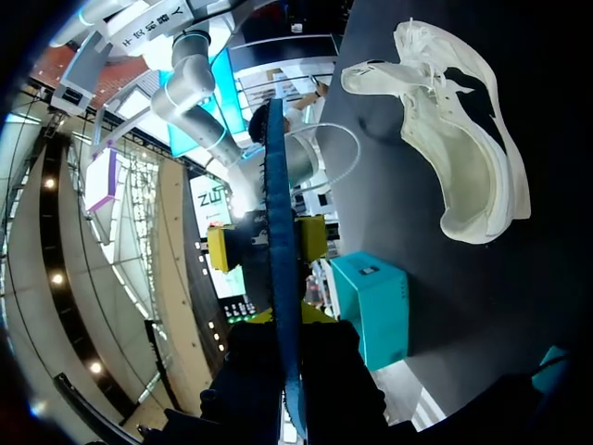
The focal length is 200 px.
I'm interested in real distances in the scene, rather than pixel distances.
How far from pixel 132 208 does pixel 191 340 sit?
4.231 meters

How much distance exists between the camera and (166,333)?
4.218 m

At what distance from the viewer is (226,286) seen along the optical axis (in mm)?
6673

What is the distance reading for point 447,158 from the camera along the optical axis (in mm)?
156

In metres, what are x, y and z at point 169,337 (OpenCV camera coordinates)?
(-3.705, 3.267, 4.226)

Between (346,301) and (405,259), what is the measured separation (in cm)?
44.4

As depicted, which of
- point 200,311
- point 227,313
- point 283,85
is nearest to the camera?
point 283,85

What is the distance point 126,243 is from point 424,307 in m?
5.828

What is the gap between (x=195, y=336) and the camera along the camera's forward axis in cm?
474.7

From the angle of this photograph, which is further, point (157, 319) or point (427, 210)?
point (157, 319)

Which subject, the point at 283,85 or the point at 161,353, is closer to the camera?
the point at 283,85

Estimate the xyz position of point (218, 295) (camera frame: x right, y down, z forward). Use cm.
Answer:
(-288.1, 256.7, 669.8)

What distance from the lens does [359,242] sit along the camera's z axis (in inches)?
30.77

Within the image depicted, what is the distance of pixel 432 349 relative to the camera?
308mm

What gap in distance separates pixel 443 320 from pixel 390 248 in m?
0.261

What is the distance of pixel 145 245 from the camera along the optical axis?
433.6 cm

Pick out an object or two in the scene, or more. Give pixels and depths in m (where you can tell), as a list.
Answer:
- insole (279, 232): 0.071 m
- shoe (463, 138)

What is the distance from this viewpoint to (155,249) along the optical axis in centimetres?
457.6
